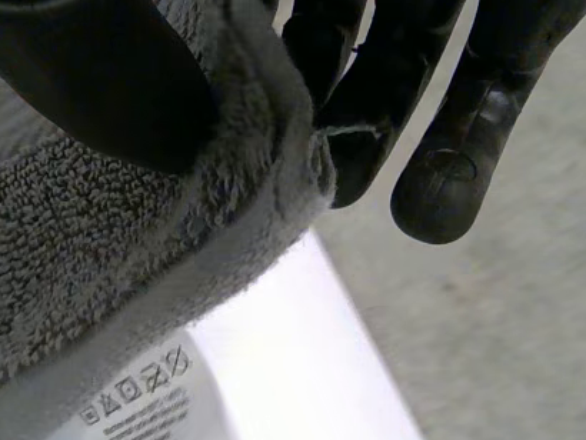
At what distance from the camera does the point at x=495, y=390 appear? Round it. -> 60 centimetres
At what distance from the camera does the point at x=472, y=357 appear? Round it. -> 60 centimetres
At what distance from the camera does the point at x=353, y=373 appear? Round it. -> 59 centimetres
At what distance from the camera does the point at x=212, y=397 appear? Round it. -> 42 centimetres
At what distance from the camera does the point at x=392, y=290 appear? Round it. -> 63 centimetres
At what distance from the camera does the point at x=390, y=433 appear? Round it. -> 59 centimetres
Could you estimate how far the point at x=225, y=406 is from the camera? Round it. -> 43 centimetres
